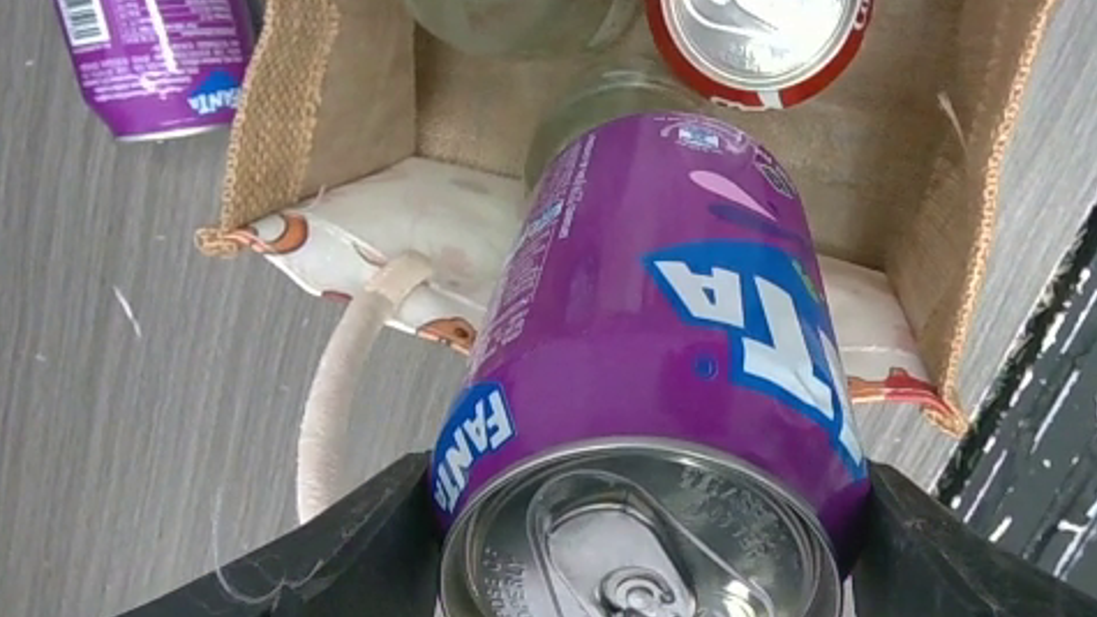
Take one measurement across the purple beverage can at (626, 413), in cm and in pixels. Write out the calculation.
Physical span ≈ 5.6 cm
Edge pixels: (469, 376), (865, 470)
Apparent span = √((865 − 469)² + (470 − 376)²) = 407 px
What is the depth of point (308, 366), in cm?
41.9
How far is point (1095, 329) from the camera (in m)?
0.377
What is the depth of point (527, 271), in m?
0.142
